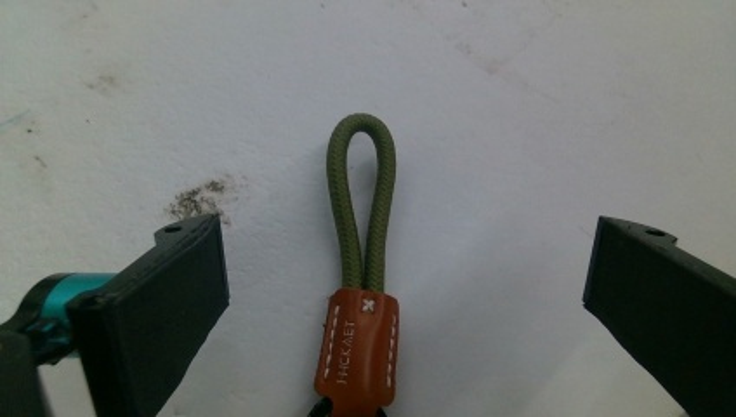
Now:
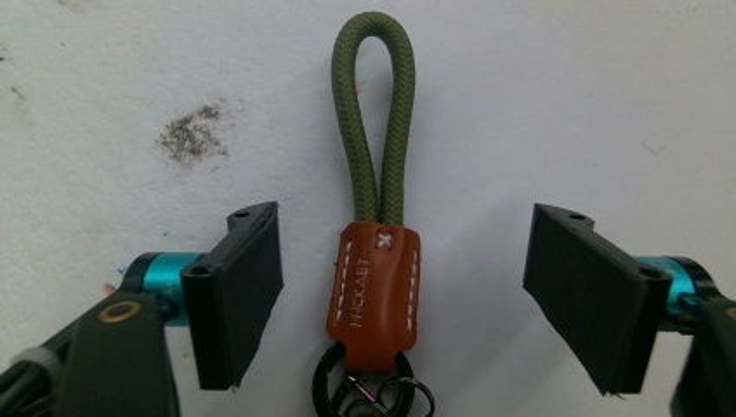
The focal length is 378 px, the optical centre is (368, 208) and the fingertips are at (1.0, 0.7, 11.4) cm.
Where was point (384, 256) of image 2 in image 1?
[367, 319]
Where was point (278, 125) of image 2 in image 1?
[276, 200]
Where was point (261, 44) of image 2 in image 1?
[265, 130]
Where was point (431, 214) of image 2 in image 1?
[408, 283]
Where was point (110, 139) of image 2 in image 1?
[122, 206]
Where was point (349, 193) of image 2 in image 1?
[338, 263]
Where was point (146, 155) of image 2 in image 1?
[155, 222]
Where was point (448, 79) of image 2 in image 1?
[423, 168]
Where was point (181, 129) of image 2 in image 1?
[189, 200]
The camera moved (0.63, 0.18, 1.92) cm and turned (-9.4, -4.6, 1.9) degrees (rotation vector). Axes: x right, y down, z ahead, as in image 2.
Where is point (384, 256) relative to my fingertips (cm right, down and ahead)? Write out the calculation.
Same point in image 1: (367, 319)
Lens distortion: small
Without the rotation = (367, 319) rotated by (9.4, 4.6, -1.9) degrees = (400, 254)
Disparity in x = 400 - 384 = 16 px
Pixels from centre = 400 - 368 = 32 px
Depth = (focal length * move right - pixels from centre * move ahead) / disparity = (378 * 0.63 - 32 * 1.92) / 16 = (238.14 - 61.44) / 16 = 176.7 / 16 = 11.0 cm
Right of the camera = (x - centre x) * depth / focal length = (384 - 368) * 11.0 / 378 = 0.5 cm
Down from the camera = (y - centre y) * depth / focal length = (256 - 208) * 11.0 / 378 = 1.4 cm
Offset = (right, down, depth) - fingertips = (0.5, 1.4, 11.0) - (1.0, 0.7, 11.4) = (-0.5, 0.7, -0.4) cm
Is that point where the fingertips would close? yes
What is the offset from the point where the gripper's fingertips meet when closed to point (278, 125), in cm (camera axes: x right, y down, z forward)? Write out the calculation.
Same point in image 1: (276, 200)
Lens distortion: small
Without the rotation = (276, 200) rotated by (9.4, 4.6, -1.9) degrees = (305, 140)
Disparity in x = 305 - 278 = 27 px
Pixels from centre = 305 - 368 = -63 px
Depth = (focal length * move right - pixels from centre * move ahead) / disparity = (378 * 0.63 - (-63) * 1.92) / 27 = (238.14 - (-120.96)) / 27 = 359.1 / 27 = 13.3 cm
Right of the camera = (x - centre x) * depth / focal length = (278 - 368) * 13.3 / 378 = -3.2 cm
Down from the camera = (y - centre y) * depth / focal length = (125 - 208) * 13.3 / 378 = -2.9 cm
Offset = (right, down, depth) - fingertips = (-3.2, -2.9, 13.3) - (1.0, 0.7, 11.4) = (-4.2, -3.6, 1.9) cm
Is that point where the fingertips would close? no
